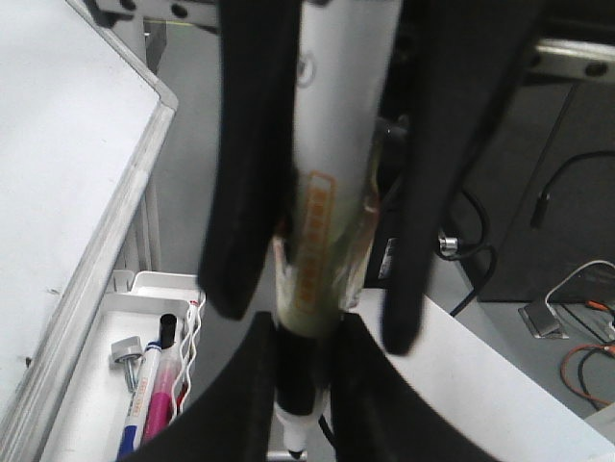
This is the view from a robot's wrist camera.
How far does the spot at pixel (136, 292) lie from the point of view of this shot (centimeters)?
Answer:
Its depth is about 57.5 cm.
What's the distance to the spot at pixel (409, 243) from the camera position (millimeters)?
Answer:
Estimated at 84 mm.
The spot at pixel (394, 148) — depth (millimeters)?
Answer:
Roughly 373 mm.
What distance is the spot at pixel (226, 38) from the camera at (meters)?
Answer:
Roughly 0.084 m from the viewpoint.
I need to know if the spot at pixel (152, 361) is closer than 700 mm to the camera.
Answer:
yep
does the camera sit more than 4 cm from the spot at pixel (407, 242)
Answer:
yep
